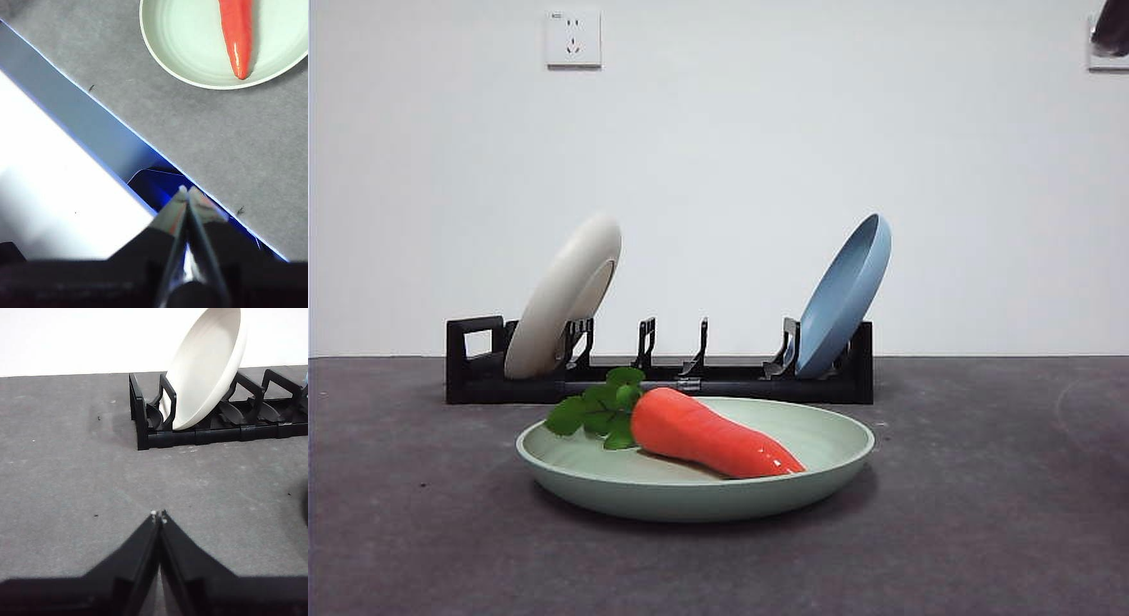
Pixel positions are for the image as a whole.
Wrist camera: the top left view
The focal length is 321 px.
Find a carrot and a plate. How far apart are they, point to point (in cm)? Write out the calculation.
Carrot: at (234, 14), depth ≈ 31.3 cm
Plate: at (290, 29), depth ≈ 32.4 cm
Gap across the image ≈ 5.8 cm
Depth gap = 32.4 - 31.3 = 1.1 cm
Total distance = √(gap across the image² + depth gap²) = √(5.8² + 1.1²) = 5.9 cm
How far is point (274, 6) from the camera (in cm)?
33.5
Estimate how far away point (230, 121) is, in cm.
32.4
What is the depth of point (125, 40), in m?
0.380
